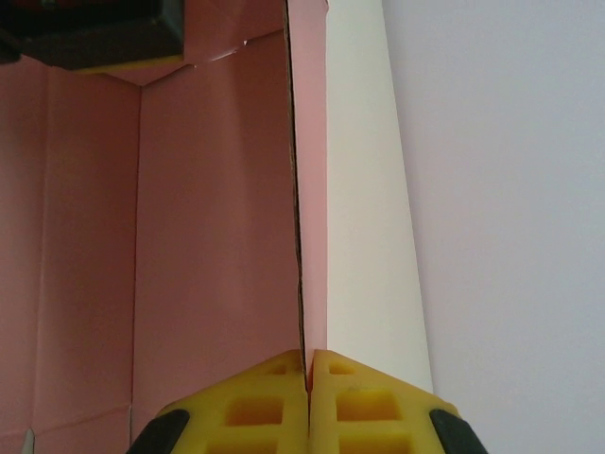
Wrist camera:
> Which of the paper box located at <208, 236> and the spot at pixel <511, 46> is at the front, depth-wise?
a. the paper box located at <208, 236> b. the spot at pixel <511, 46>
a
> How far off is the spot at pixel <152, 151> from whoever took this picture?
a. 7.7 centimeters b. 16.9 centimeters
b
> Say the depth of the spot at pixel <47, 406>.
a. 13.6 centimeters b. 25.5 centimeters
a
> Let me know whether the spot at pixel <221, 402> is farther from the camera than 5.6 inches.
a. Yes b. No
b
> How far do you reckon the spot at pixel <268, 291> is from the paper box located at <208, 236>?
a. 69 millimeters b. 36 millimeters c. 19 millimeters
b
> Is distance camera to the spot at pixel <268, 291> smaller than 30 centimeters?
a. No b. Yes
b
